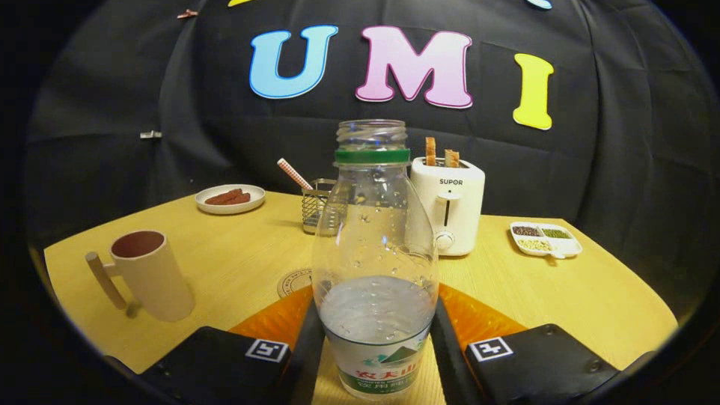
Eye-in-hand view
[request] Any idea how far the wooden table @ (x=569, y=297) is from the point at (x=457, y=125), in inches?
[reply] Around 22.7 inches
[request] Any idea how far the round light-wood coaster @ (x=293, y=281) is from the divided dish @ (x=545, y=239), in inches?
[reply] Around 18.6 inches
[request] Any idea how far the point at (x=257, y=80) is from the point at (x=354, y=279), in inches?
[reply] Around 34.2 inches
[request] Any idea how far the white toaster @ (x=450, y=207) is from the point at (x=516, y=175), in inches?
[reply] Around 18.0 inches
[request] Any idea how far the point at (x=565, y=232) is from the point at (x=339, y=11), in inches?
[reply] Around 39.2 inches
